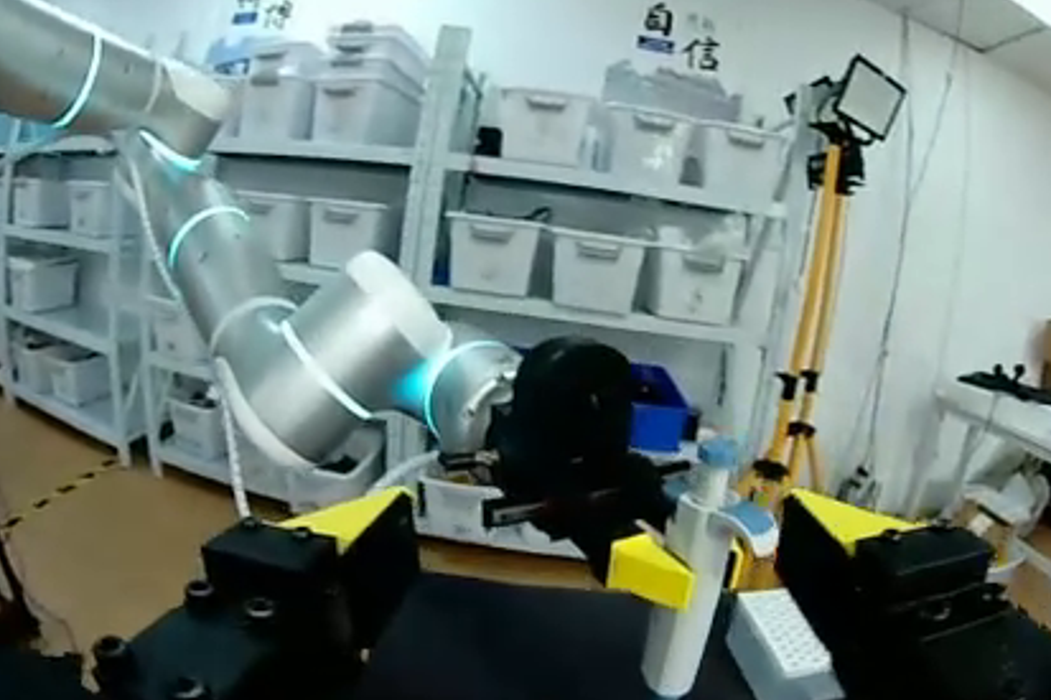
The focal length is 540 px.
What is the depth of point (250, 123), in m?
1.53
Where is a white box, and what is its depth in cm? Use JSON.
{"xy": [492, 248], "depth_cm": 157.3}
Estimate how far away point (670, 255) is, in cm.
160.0
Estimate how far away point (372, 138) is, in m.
1.61
